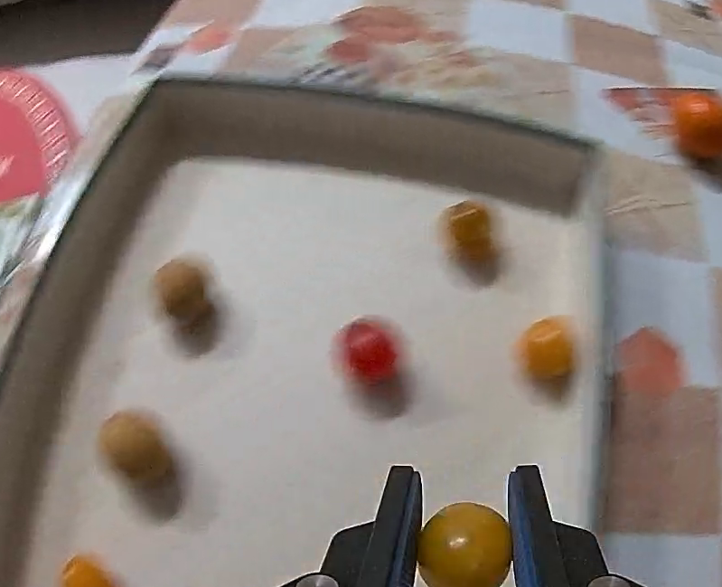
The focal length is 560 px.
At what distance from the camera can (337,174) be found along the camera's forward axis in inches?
9.91

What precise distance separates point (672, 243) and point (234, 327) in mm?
201

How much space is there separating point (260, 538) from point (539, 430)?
10.7cm

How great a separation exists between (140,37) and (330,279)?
124.3cm

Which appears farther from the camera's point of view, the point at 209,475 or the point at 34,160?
the point at 34,160

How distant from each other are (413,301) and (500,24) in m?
0.206

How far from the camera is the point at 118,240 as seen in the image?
239 mm

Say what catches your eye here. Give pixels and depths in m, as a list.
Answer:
- red tomato [368,348]: 0.188 m
- shallow white tray [370,120]: 0.243 m
- small yellow tomato [465,552]: 0.103 m

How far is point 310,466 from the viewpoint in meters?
0.188

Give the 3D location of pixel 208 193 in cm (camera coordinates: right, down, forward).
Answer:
(-7.1, -4.6, 24.9)

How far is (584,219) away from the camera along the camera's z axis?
22.2cm

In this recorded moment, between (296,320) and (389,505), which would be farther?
(296,320)

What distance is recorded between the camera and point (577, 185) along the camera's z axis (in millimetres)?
237

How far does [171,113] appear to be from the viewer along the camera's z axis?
258 mm

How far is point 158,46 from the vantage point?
31.1 centimetres

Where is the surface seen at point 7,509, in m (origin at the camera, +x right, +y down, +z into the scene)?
(-0.144, 0.078, 0.176)

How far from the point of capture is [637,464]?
18.8 centimetres

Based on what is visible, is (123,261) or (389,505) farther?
(123,261)
